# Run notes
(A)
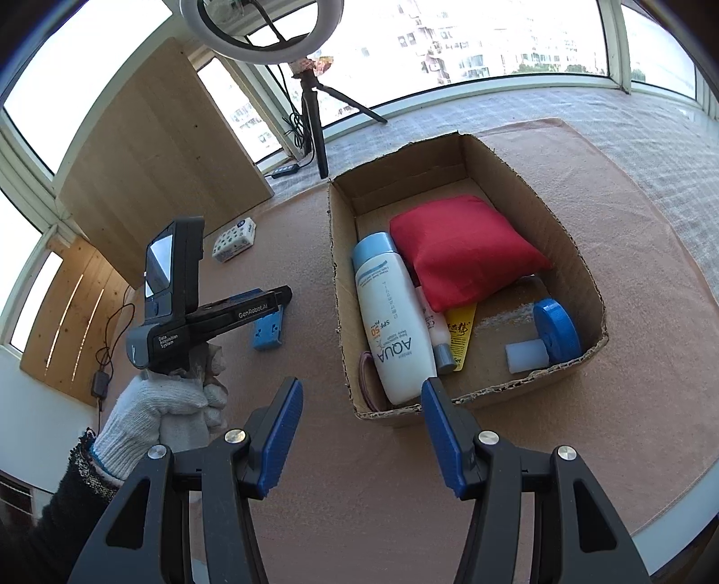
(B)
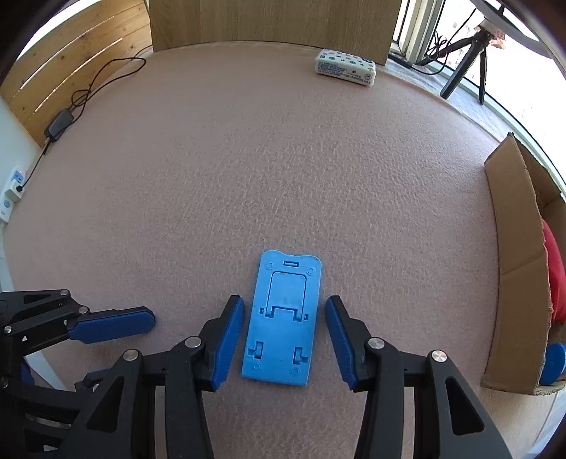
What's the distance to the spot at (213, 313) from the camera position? 0.120 m
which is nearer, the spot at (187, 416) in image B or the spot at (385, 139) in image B The spot at (187, 416) in image B
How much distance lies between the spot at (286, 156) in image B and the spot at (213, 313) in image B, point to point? 0.123 m
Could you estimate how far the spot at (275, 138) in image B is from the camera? 0.166 m
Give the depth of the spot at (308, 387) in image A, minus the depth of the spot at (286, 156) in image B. 0.084 m
